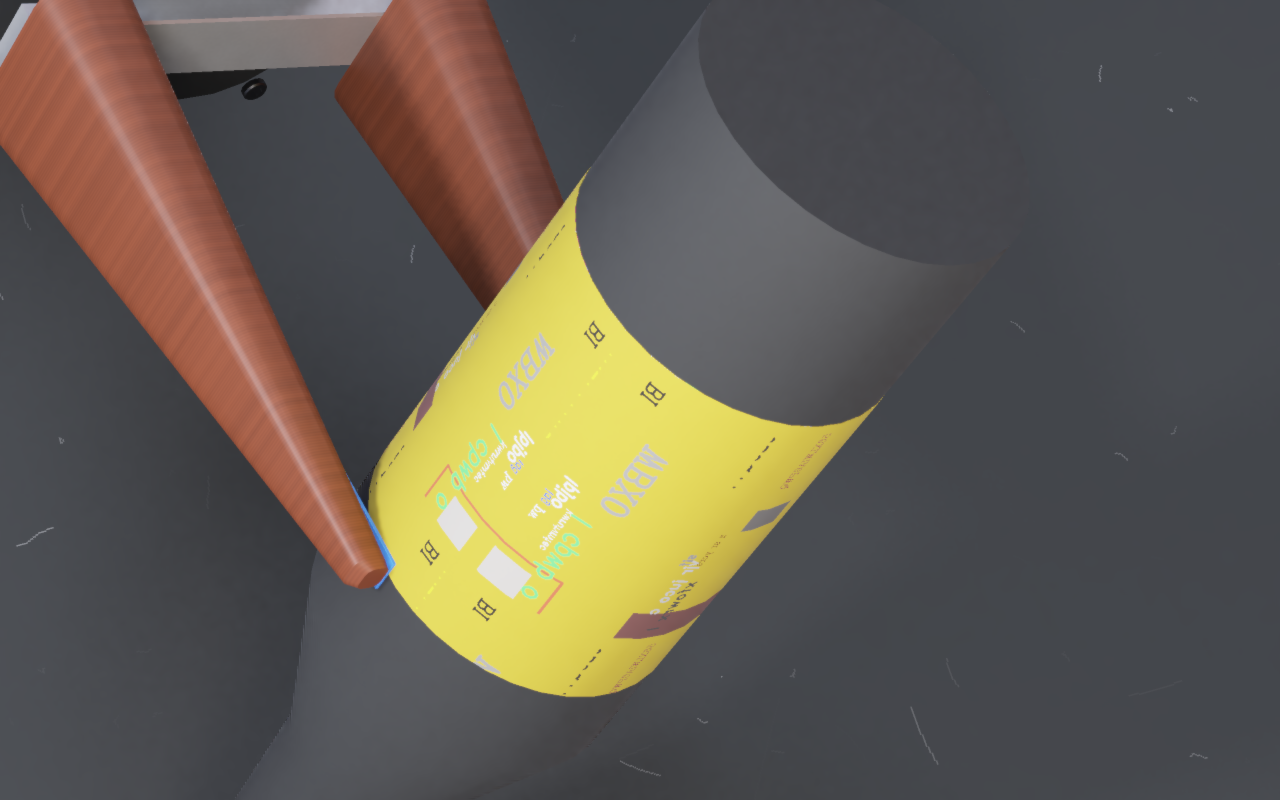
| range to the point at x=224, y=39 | 739 mm |
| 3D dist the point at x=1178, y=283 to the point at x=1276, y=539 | 63 mm |
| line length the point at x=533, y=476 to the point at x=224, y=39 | 136 mm |
